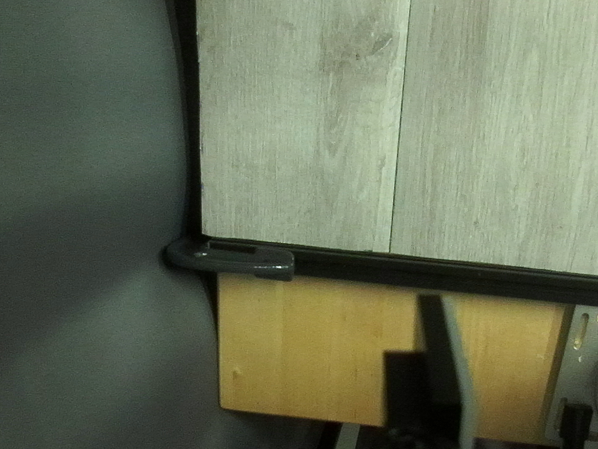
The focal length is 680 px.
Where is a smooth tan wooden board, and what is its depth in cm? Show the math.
Location: (304, 45)
Edges: (201, 119), (398, 119)
Apparent size = 398 - 201 = 197 px
Actual size ≈ 15.4 cm
Distance = focal length × actual size / apparent size = 680 × 15.4 / 197 = 53.2 cm
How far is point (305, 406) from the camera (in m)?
0.602
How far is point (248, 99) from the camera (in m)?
0.516
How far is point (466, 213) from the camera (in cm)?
52.6
